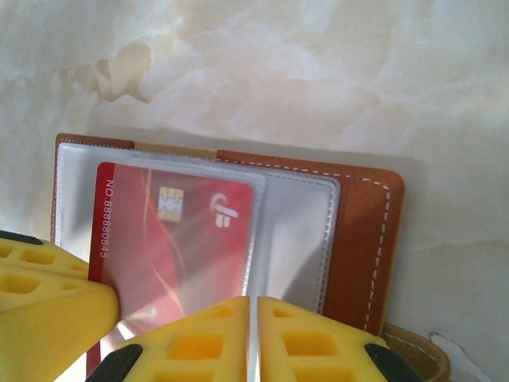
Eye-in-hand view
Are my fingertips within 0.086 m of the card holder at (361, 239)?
Yes
